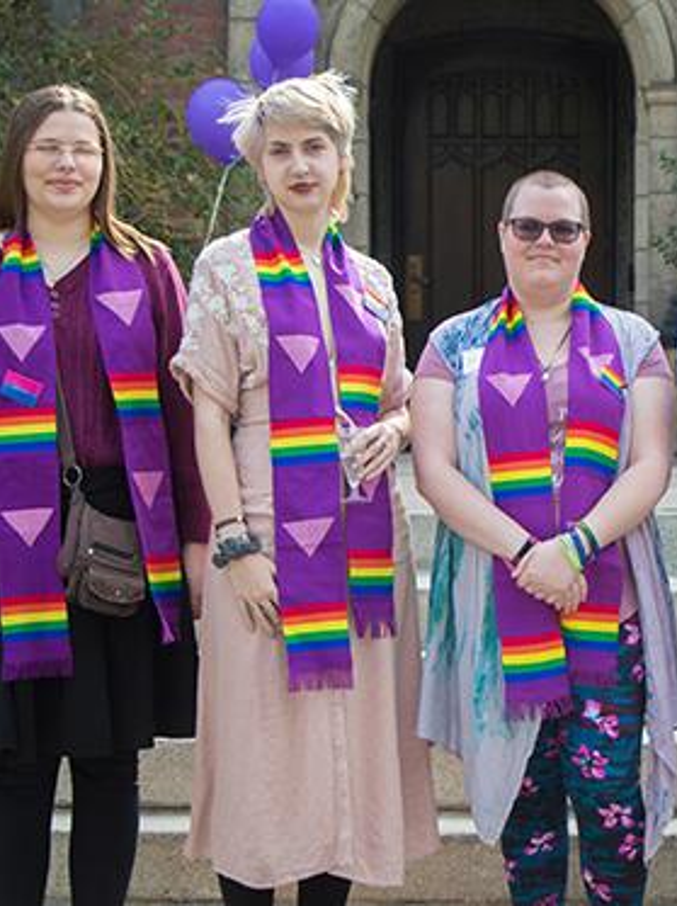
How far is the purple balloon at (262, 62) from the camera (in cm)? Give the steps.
Edges: (250, 44), (273, 83)
Actual size ≈ 19.1 cm
Size in the image = √((273 − 250)² + (83 − 44)²) = 45 px
Focal length ≈ 1940 px
Depth = focal length × actual size ÷ size in the image = 1940 × 19.1 ÷ 45 = 823.4 cm
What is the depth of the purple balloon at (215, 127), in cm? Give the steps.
Edges: (218, 76), (218, 163)
Actual size ≈ 35.9 cm
Size in the image = 163 − 76 = 87 px
Depth = focal length × actual size ÷ size in the image = 1940 × 35.9 ÷ 87 = 800.5 cm
